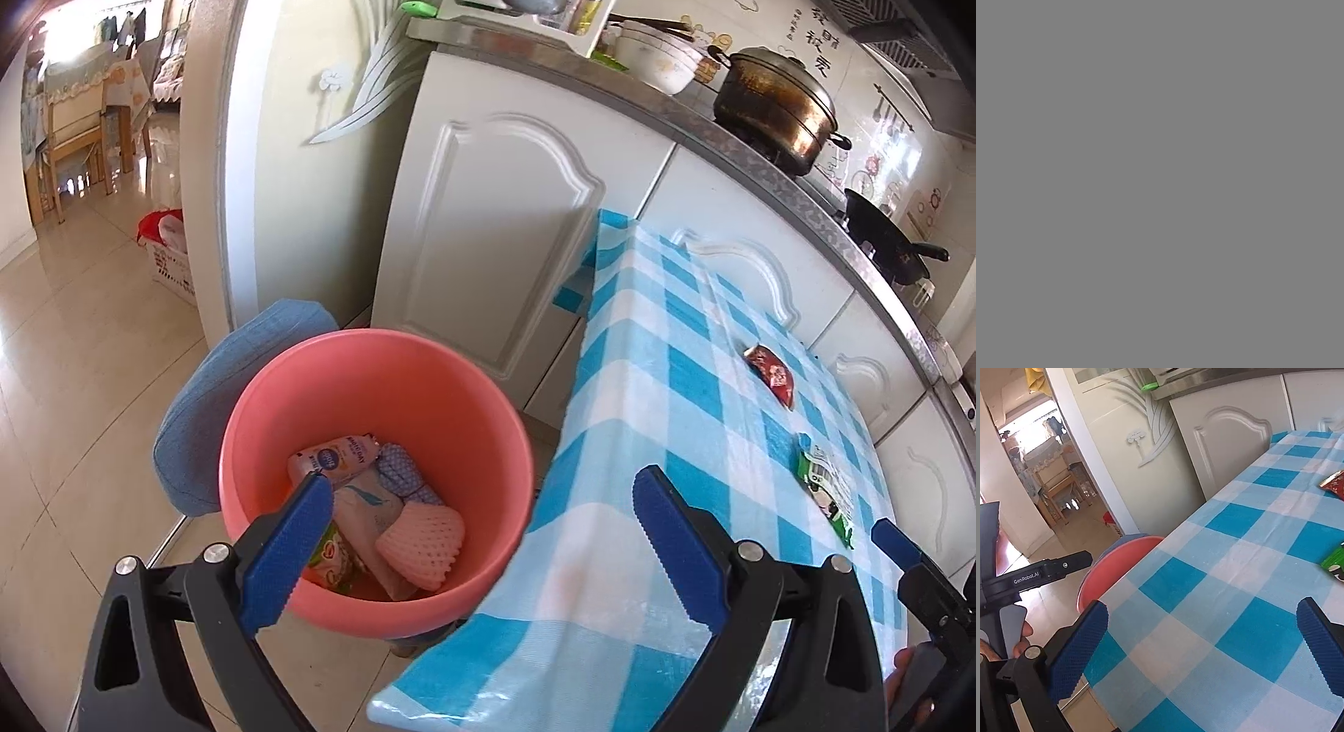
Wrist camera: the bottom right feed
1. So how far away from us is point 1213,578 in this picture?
22.2 cm
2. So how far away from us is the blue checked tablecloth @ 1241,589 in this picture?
19.9 cm
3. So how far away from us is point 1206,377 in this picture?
47.8 cm
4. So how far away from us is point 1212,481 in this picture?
78.3 cm
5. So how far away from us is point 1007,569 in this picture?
242.1 cm
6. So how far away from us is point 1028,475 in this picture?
217.5 cm
